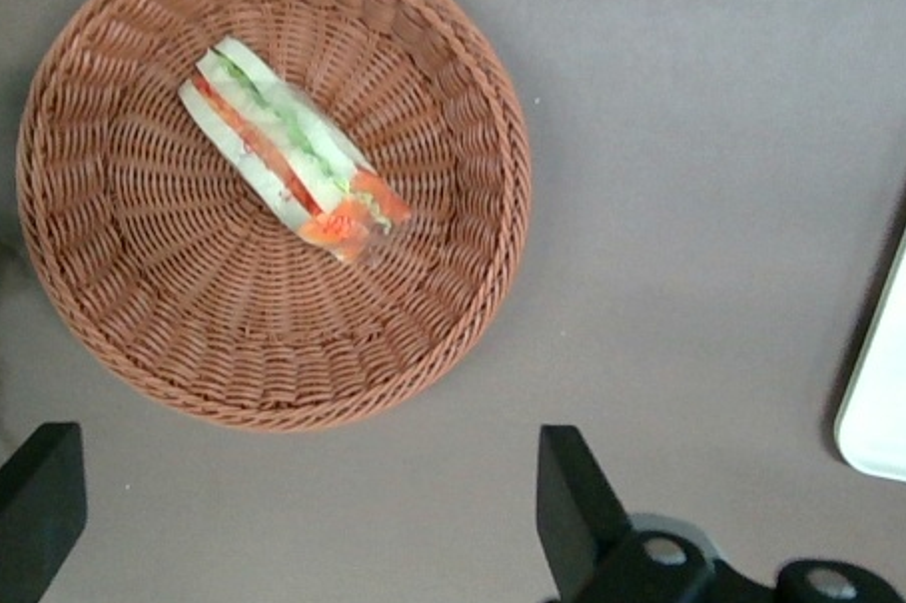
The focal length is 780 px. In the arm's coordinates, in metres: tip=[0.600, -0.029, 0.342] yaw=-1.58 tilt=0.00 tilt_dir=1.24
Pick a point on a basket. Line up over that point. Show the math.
Basket: pixel (112, 300)
Spot straight below the gripper: (348, 223)
Offset right in the image ≈ -0.148 m
Offset up in the image ≈ -0.066 m
Image right, in the arm's axes = (cos(yaw), sin(yaw)) = (cos(-1.58), sin(-1.58)) = (-0.009, -1.000)
Image up, in the arm's axes = (-sin(yaw), cos(yaw)) = (1.000, -0.009)
Move = offset right × image right + offset up × image up = -0.148 × (-0.009, -1.000) + (-0.066) × (1.000, -0.009) = (-0.065, 0.149) m
New position = tip + move = (0.600, -0.029) + (-0.065, 0.149) = (0.535, 0.120) m
Distance to move = √((-0.065)² + 0.149²) = 0.163 m
Lined up before the move (within 0.02 m)? 0.163 ≥ 0.02, so no
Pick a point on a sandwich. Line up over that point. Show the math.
Sandwich: pixel (292, 144)
Spot straight below the gripper: (348, 223)
Offset right in the image ≈ -0.027 m
Offset up in the image ≈ 0.037 m
Image right, in the arm's axes = (cos(yaw), sin(yaw)) = (cos(-1.58), sin(-1.58)) = (-0.009, -1.000)
Image up, in the arm's axes = (-sin(yaw), cos(yaw)) = (1.000, -0.009)
Move = offset right × image right + offset up × image up = -0.027 × (-0.009, -1.000) + 0.037 × (1.000, -0.009) = (0.037, 0.027) m
New position = tip + move = (0.600, -0.029) + (0.037, 0.027) = (0.637, -0.002) m
Distance to move = √(0.037² + 0.027²) = 0.046 m
Lined up before the move (within 0.02 m)? 0.046 ≥ 0.02, so no
